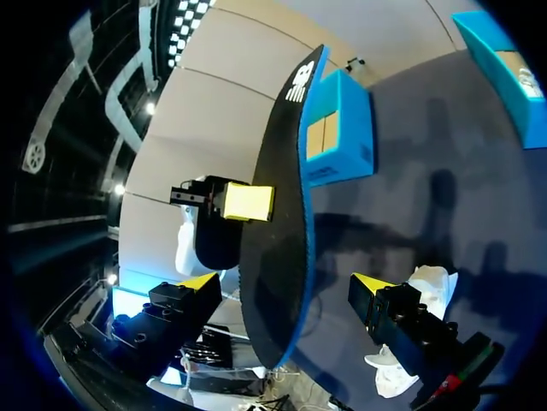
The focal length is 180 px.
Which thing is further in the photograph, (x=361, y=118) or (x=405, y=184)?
(x=361, y=118)

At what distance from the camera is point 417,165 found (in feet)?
1.012

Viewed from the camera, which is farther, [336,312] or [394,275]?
[336,312]

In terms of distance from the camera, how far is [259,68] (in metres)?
1.500

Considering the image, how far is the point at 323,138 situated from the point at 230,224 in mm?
553

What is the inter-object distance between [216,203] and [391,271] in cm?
35.8

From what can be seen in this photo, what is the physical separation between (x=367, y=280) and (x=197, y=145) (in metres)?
1.953

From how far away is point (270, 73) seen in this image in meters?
1.565

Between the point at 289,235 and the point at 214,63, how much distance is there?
2124mm

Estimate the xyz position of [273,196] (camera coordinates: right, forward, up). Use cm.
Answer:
(-0.8, 11.1, 0.9)

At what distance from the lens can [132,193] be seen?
1.271 metres

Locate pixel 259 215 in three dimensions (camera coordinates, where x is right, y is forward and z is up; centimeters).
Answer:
(-1.7, 11.3, -0.3)

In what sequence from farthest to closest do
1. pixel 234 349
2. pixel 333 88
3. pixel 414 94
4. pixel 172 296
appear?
pixel 234 349, pixel 333 88, pixel 414 94, pixel 172 296

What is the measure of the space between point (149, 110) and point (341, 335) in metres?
6.115

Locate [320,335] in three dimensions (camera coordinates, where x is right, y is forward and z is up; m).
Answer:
(0.101, 0.428, -0.364)

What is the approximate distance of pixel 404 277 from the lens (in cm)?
28.8

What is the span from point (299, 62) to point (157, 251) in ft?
8.422

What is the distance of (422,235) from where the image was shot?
27.8 cm

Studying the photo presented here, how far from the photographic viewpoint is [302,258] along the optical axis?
3.13 inches

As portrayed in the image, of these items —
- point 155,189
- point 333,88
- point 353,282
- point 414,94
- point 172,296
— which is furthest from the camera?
point 155,189

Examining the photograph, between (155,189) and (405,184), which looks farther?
(155,189)

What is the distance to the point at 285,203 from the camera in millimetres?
98

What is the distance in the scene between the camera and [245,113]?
5.679 ft
